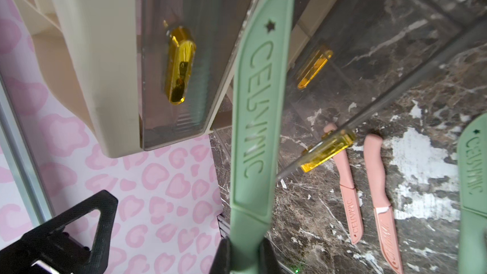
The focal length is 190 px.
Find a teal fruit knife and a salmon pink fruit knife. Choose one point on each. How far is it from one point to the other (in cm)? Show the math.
Teal fruit knife: pixel (261, 59), depth ≈ 6.2 cm
Salmon pink fruit knife: pixel (373, 141), depth ≈ 22.4 cm
Offset across the image ≈ 14.9 cm
Depth offset = 22.4 - 6.2 = 16.2 cm
Total distance = √(offset across the image² + depth offset²) = √(14.9² + 16.2²) = 22.0 cm
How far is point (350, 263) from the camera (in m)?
0.296
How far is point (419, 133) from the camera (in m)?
0.196
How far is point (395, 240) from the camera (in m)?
0.232
